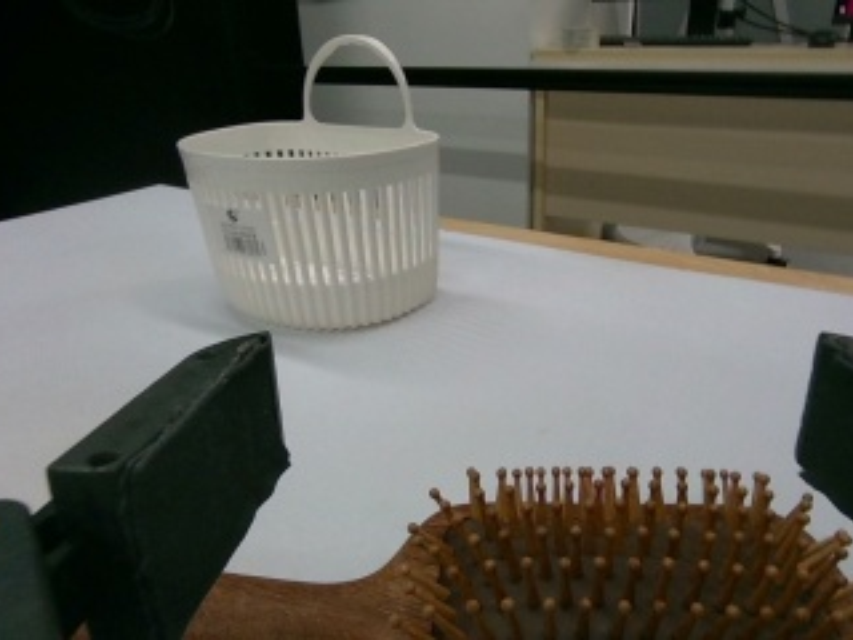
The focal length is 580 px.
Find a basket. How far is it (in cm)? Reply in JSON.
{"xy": [313, 190], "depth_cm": 29.4}
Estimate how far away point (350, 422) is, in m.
0.257
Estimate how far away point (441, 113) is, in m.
1.574
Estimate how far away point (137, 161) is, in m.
1.458
